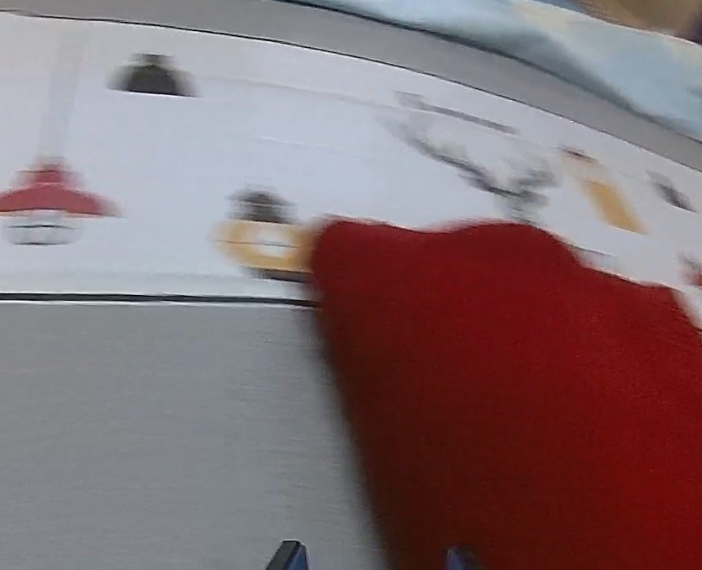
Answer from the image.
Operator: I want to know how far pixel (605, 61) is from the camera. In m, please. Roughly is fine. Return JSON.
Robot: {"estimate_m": 0.92}
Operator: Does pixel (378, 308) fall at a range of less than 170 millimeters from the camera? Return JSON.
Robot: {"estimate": false}
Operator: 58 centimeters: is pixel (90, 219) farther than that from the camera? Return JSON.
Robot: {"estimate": false}
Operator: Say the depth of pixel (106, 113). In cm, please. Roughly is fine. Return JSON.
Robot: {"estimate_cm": 41}
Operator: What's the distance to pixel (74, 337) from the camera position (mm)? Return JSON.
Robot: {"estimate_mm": 283}
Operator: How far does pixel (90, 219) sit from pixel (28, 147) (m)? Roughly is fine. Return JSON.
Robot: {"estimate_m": 0.08}
